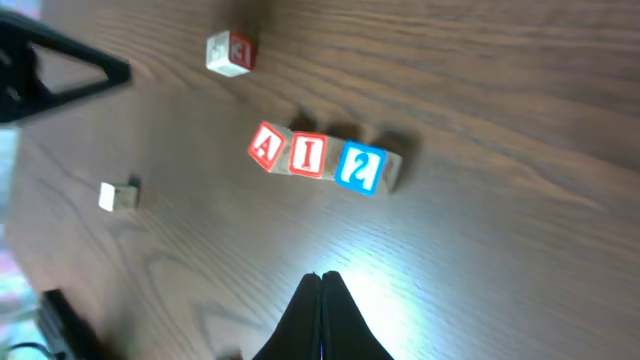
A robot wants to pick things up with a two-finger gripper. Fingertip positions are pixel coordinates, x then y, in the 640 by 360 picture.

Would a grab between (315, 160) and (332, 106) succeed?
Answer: No

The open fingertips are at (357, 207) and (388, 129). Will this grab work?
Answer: Yes

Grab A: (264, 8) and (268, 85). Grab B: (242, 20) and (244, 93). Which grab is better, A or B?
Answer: B

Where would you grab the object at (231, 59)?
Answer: [[236, 89], [239, 28]]

